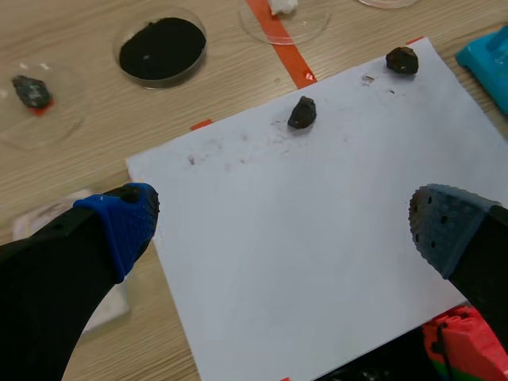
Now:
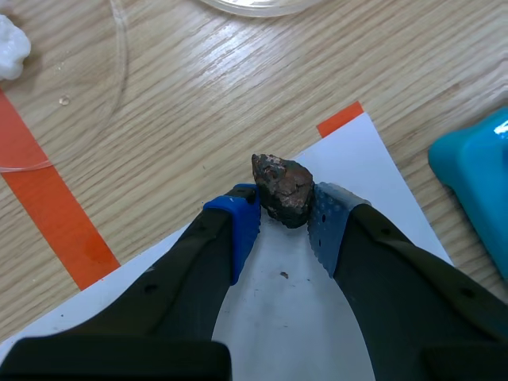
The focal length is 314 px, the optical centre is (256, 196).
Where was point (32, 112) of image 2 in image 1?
[289, 26]
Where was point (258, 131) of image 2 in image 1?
[381, 42]
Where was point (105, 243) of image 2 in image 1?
[312, 73]
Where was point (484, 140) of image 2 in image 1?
[479, 42]
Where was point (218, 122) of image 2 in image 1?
[365, 37]
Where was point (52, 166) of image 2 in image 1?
[294, 44]
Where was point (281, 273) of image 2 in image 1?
[390, 91]
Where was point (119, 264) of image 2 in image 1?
[317, 81]
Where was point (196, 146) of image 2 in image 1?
[355, 44]
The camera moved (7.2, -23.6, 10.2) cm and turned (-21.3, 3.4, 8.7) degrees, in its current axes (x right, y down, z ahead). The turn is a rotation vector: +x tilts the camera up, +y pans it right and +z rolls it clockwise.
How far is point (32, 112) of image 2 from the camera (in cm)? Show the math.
Same point in image 1: (289, 26)
Lens distortion: small
Without the rotation = (289, 26) rotated by (21.3, -3.4, -8.7) degrees = (232, -177)
Disparity in y = -177 − 112 = -289 px
Pixels from centre = -177 − 196 = -373 px
Depth = (focal length × move down − pixels from centre × move ahead) / disparity = (314 × (-23.6) − (-373) × 10.2) / (-289) = (-7410.4 − (-3804.6)) / (-289) = -3605.8 / (-289) = 12.5 cm
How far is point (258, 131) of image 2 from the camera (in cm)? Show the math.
Same point in image 1: (381, 42)
Lens distortion: small
Without the rotation = (381, 42) rotated by (21.3, -3.4, -8.7) degrees = (355, -163)
Disparity in y = -163 − 131 = -294 px
Pixels from centre = -163 − 196 = -359 px
Depth = (focal length × move down − pixels from centre × move ahead) / disparity = (314 × (-23.6) − (-359) × 10.2) / (-294) = (-7410.4 − (-3661.8)) / (-294) = -3748.6 / (-294) = 12.8 cm
